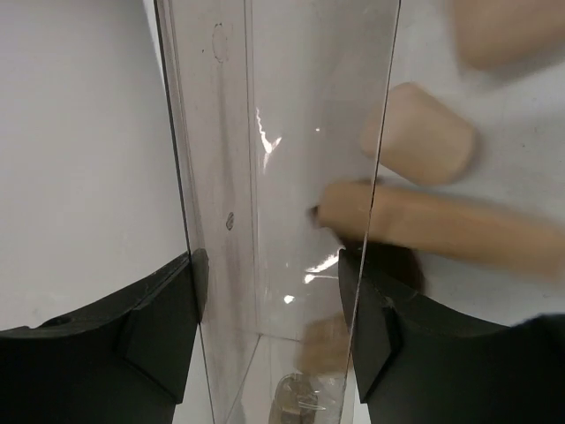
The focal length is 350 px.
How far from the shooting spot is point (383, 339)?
8.5 centimetres

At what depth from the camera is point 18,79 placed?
0.434m

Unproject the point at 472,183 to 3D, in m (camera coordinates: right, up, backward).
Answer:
(0.077, 0.014, -0.141)

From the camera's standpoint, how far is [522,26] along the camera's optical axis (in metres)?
0.114

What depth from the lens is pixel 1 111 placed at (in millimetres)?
424

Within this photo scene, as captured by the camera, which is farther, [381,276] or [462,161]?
[462,161]

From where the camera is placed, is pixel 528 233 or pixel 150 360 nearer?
pixel 150 360

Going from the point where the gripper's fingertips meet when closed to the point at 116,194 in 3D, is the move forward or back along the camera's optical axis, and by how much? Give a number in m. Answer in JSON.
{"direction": "forward", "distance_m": 0.341}

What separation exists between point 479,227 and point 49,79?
537 mm

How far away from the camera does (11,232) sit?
0.424 metres

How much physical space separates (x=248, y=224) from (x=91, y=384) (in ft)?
0.356

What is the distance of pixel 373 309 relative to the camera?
0.095 meters

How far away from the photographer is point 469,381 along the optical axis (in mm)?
52

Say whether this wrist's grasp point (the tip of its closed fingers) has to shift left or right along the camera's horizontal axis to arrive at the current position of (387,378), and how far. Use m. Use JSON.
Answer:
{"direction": "right", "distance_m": 0.031}

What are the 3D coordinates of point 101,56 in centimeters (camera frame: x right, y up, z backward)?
(-26.3, 23.0, -48.9)

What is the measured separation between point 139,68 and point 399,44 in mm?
474

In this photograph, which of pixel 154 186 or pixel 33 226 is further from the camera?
pixel 154 186

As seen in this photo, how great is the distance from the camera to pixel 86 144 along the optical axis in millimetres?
473

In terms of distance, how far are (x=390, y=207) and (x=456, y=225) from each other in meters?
0.026

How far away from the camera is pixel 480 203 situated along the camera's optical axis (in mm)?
140

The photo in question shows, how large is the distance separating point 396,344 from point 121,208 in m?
0.493

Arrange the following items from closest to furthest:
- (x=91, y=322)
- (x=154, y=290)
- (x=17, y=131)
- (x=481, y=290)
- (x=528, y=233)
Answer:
(x=91, y=322), (x=154, y=290), (x=528, y=233), (x=481, y=290), (x=17, y=131)

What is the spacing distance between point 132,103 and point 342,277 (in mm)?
477

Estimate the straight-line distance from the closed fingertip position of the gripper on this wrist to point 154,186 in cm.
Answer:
41.9

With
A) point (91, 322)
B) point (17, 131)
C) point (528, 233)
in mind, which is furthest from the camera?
point (17, 131)

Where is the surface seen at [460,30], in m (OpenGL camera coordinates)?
(0.067, 0.071, -0.131)

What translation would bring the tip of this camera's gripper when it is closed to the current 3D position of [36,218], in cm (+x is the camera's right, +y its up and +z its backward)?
(-31.3, 1.4, -28.9)
